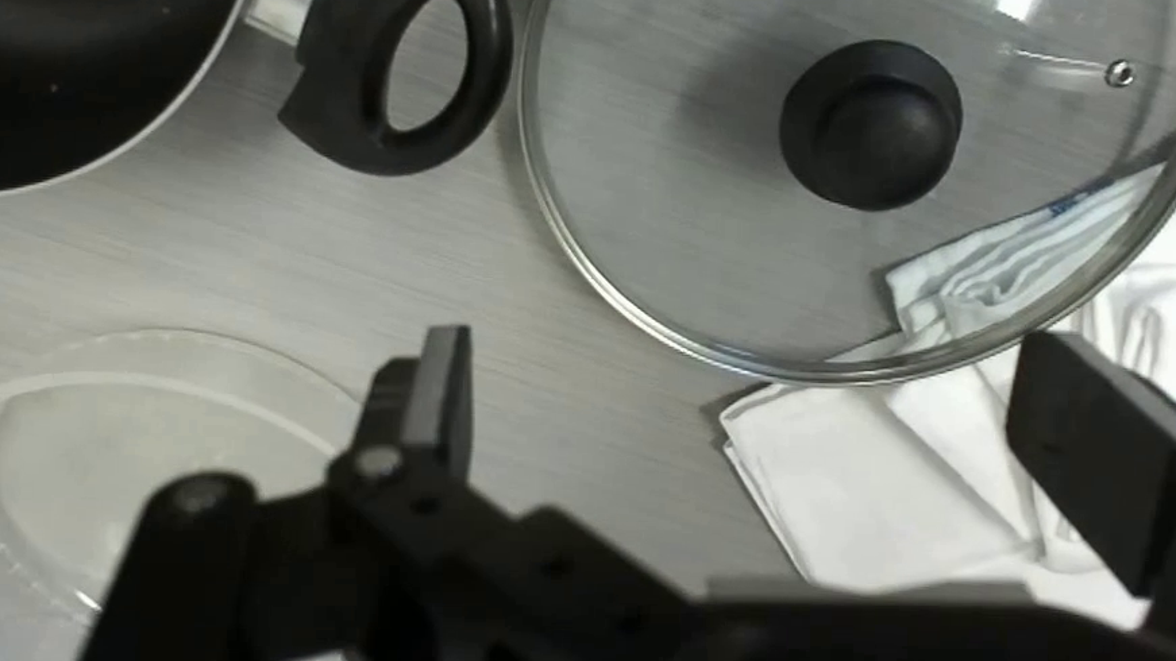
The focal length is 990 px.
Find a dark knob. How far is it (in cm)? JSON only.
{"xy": [871, 119], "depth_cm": 30.9}
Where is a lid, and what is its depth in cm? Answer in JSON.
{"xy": [26, 476], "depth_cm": 49.9}
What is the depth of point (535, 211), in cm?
40.5
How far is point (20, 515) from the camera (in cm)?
51.4
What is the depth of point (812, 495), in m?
0.459
